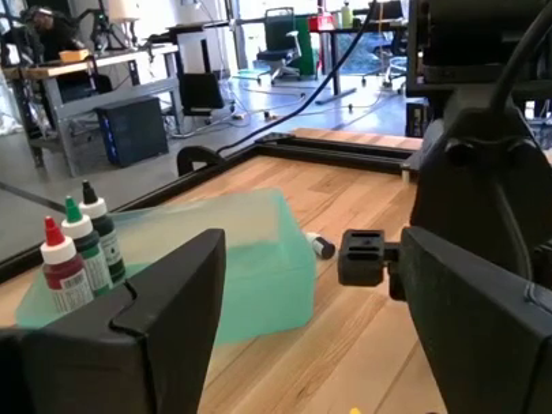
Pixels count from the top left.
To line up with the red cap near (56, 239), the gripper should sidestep left.
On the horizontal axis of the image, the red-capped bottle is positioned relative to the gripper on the left.
